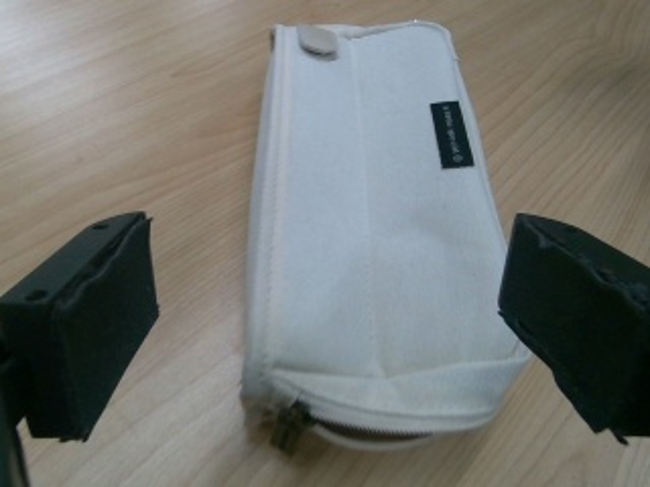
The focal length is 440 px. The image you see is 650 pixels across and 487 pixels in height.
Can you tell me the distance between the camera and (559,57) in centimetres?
34.4

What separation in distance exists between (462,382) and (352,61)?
168mm

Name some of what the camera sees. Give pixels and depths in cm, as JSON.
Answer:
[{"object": "small black label", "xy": [453, 136], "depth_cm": 19.6}, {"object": "pouch", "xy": [368, 226], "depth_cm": 17.2}]

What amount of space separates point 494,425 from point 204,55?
27.2cm

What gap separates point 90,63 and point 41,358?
268 millimetres

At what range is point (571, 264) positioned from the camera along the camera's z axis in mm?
82

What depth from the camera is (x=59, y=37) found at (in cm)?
28.3

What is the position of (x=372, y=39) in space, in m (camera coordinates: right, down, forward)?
(0.026, -0.111, 0.241)

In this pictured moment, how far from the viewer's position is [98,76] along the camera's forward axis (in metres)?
0.267

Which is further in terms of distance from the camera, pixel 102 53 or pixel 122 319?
pixel 102 53

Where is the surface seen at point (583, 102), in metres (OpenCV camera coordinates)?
(0.179, -0.098, 0.314)

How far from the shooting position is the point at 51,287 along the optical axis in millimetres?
67

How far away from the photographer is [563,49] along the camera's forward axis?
35.1 centimetres

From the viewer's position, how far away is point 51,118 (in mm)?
241

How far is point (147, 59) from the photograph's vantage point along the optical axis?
0.921 feet

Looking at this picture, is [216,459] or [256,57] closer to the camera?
[216,459]

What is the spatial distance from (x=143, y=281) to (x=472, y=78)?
291 millimetres

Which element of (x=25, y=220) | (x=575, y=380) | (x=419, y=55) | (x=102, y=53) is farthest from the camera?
(x=102, y=53)
